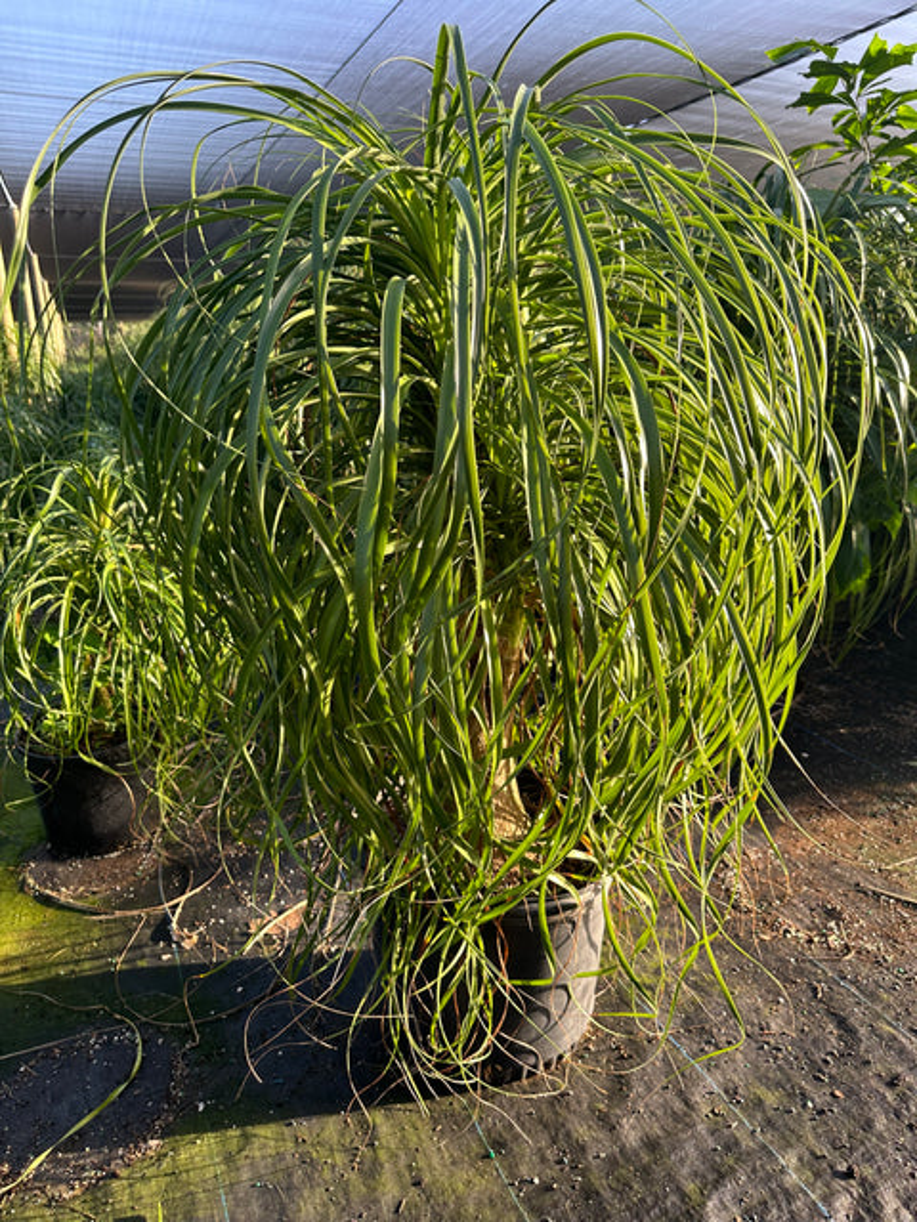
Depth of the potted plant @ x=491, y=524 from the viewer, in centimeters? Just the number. 177.3
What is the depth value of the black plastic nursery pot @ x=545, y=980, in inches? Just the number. 73.6
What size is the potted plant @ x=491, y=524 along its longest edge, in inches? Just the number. 50.4
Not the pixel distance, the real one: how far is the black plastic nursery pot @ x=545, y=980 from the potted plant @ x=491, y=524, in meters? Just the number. 0.637
